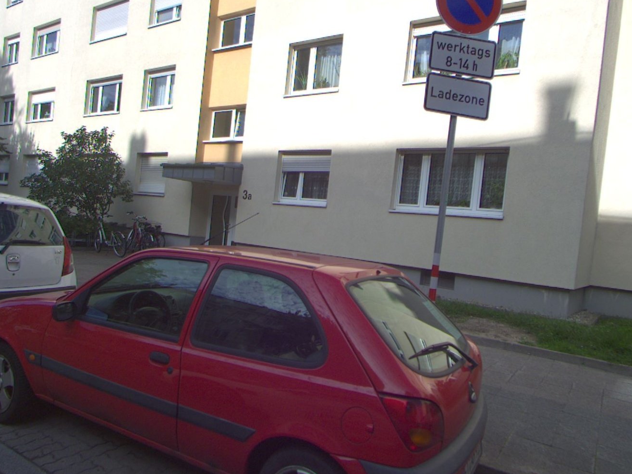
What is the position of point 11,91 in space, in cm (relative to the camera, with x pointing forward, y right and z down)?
(2269, -1435, -662)

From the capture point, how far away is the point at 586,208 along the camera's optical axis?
856 centimetres

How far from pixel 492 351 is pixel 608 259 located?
5.60 meters

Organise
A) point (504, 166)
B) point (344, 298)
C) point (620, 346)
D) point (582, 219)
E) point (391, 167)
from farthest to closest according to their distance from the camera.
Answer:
point (391, 167)
point (504, 166)
point (582, 219)
point (620, 346)
point (344, 298)

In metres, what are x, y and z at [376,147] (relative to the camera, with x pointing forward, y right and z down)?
(11.08, 1.40, -2.00)

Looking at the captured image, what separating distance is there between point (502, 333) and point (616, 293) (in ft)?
15.5

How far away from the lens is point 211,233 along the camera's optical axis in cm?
1534

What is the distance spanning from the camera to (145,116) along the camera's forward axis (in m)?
16.4

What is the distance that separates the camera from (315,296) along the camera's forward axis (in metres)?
2.31

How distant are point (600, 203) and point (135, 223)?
545 inches

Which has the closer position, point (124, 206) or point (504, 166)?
point (504, 166)

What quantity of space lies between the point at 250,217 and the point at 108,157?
5.08m

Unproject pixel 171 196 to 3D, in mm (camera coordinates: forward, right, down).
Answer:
(15422, -4673, -1264)

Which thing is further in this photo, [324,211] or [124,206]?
[124,206]

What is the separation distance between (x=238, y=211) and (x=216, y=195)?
201cm

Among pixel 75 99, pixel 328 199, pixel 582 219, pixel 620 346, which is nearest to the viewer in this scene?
pixel 620 346

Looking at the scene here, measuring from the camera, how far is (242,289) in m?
2.54

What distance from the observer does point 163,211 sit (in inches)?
614

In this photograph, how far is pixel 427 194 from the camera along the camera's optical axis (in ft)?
34.4

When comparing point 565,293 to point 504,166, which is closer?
point 565,293

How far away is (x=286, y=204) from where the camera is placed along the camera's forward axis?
12502 mm

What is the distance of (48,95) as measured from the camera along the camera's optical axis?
68.7 ft

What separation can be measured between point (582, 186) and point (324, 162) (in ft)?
19.5
